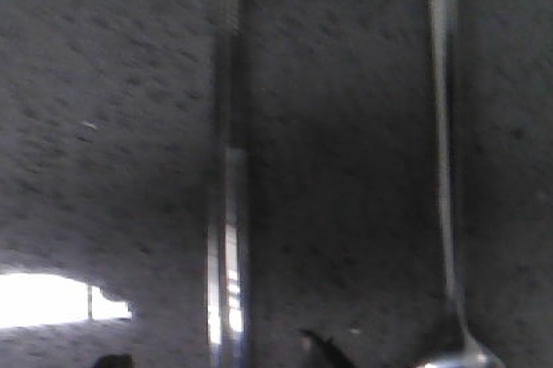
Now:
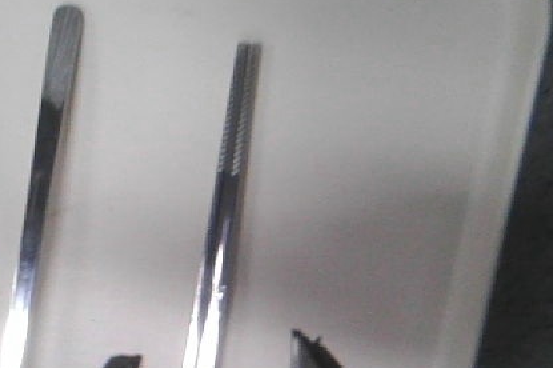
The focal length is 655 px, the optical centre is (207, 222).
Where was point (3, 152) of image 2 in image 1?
out of view
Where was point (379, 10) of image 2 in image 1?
out of view
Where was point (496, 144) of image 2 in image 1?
out of view
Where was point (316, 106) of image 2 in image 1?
out of view
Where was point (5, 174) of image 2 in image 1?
out of view
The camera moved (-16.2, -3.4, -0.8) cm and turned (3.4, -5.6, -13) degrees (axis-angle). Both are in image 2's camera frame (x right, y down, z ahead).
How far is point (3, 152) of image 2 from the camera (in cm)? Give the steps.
Match in image 1: out of view, so can't triangulate
Depth by eye ≈ 21.4 cm
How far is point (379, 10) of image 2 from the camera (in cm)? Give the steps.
Match in image 1: out of view, so can't triangulate
Depth by eye ≈ 20.4 cm
